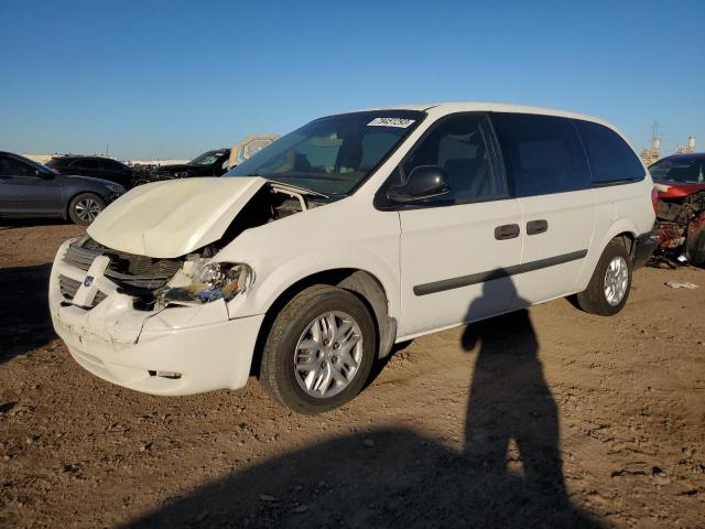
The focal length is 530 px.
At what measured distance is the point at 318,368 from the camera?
10.1 ft

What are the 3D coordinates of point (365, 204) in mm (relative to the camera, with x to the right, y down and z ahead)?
(75, -356, 3164)

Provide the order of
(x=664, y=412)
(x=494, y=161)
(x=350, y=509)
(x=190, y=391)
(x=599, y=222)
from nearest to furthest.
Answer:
(x=350, y=509) < (x=190, y=391) < (x=664, y=412) < (x=494, y=161) < (x=599, y=222)

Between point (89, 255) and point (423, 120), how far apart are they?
91.1 inches

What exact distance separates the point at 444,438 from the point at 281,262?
4.27 ft

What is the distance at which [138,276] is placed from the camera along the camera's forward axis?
3.06m

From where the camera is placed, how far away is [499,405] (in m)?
3.29

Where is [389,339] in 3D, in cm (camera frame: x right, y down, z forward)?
(23, 47, 335)

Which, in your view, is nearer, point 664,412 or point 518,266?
point 664,412

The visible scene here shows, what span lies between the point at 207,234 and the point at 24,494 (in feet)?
4.82

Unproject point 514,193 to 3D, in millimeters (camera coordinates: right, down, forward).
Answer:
(1178, -515, 3863)

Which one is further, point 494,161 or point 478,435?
point 494,161

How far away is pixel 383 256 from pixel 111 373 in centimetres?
164

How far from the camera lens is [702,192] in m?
7.53

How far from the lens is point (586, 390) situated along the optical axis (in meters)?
3.52

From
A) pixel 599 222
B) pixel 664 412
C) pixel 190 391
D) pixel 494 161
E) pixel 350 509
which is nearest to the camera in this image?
pixel 350 509

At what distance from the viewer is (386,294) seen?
3289 mm

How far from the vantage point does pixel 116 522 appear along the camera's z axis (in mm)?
2252

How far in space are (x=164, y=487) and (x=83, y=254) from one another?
1.62 meters

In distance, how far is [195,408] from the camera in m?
3.26

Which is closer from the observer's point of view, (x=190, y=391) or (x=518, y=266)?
(x=190, y=391)

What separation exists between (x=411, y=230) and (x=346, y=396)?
107 centimetres

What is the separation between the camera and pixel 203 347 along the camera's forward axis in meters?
2.64
